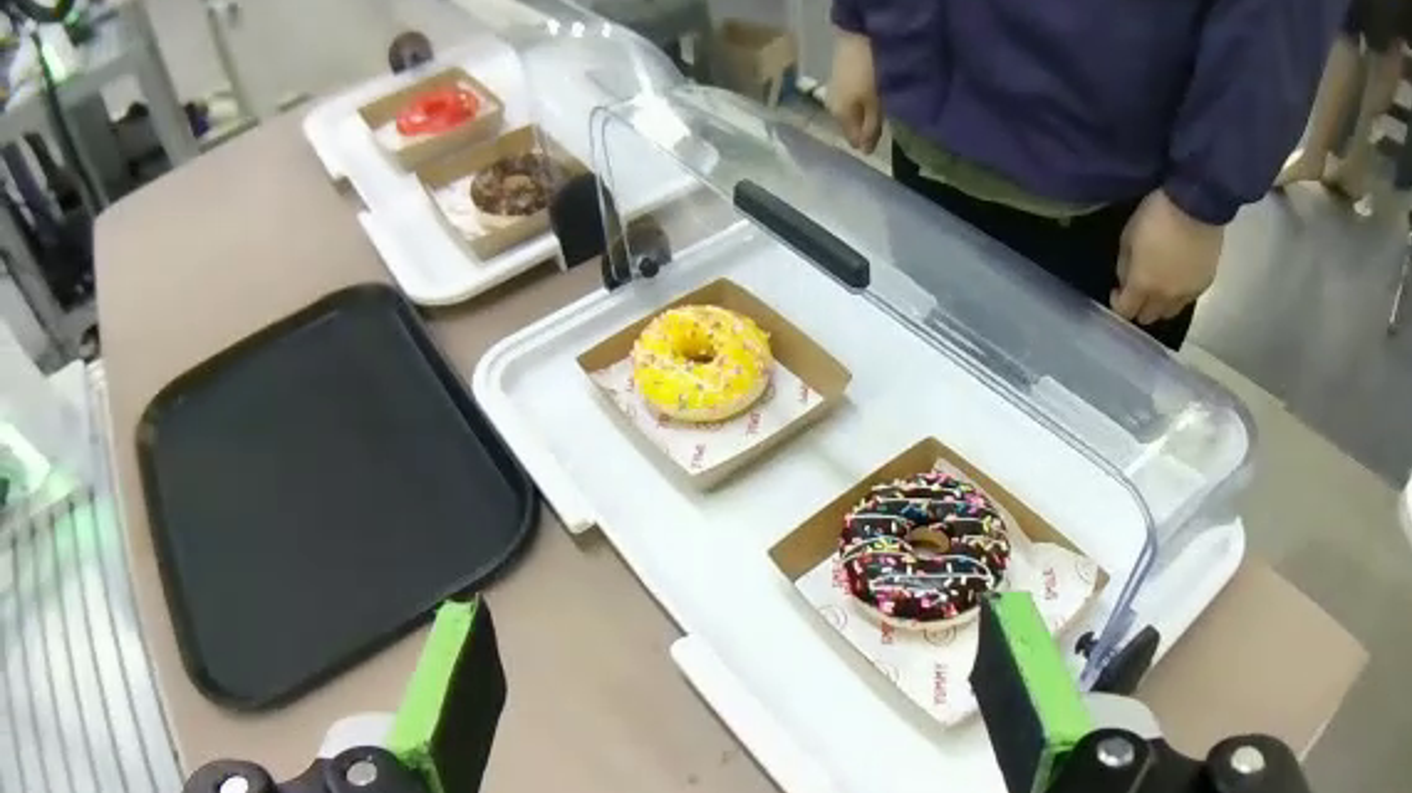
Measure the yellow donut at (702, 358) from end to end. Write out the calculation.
True size ≈ 9.0 cm
Opposite edges: (635, 364), (771, 364)
Apparent size = 771 - 635 = 136 px
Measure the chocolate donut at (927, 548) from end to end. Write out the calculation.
True size ≈ 9.0 cm
Opposite edges: (844, 568), (1003, 530)
Apparent size = sqrt((1003 - 844)^2 + (568 - 530)^2) = 163 px
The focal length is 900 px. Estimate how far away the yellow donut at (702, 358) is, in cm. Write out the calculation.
Distance from the camera = focal length * true size / apparent size = 900 * 9.0 / 136 = 59.6 cm
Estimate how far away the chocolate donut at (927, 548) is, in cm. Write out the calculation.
Distance from the camera = focal length * true size / apparent size = 900 * 9.0 / 163 = 49.7 cm
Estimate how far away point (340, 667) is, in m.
0.46
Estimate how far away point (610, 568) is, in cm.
51.3
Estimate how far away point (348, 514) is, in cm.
54.6
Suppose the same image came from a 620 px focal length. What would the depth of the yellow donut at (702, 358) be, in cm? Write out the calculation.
Distance from the camera = focal length * true size / apparent size = 620 * 9.0 / 136 = 41.0 cm
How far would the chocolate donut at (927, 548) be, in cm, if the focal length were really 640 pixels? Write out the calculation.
Distance from the camera = focal length * true size / apparent size = 640 * 9.0 / 163 = 35.3 cm
